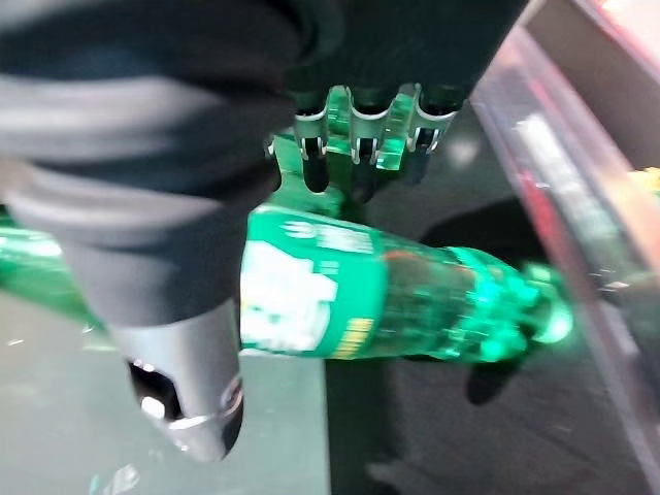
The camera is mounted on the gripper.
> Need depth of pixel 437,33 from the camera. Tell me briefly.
About 73 mm from the camera.
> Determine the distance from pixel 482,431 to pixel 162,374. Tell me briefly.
About 187 mm apart.
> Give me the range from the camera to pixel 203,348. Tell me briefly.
Roughly 70 mm from the viewpoint.
